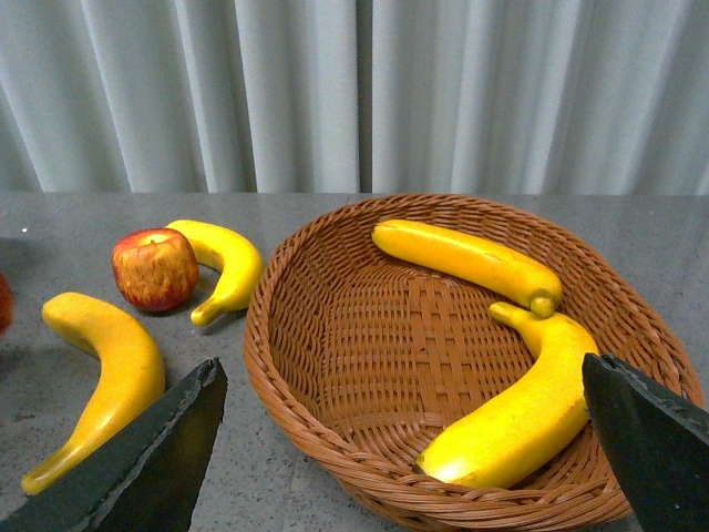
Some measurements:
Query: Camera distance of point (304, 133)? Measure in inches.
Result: 25.3
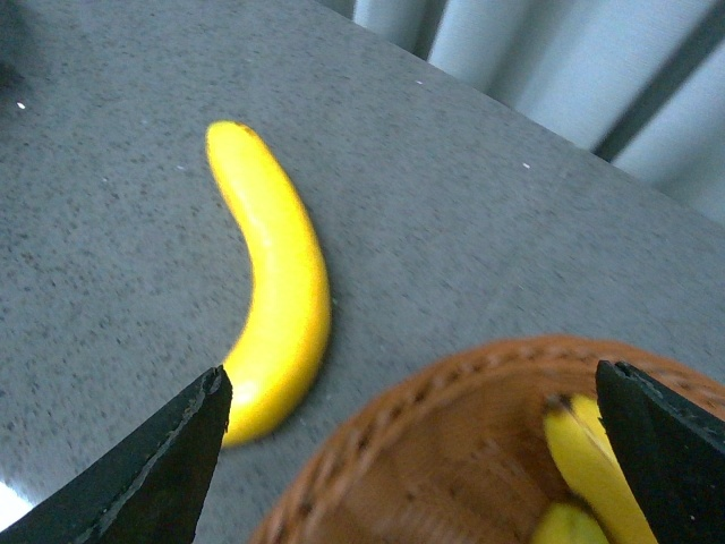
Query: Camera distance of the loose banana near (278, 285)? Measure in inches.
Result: 8.4
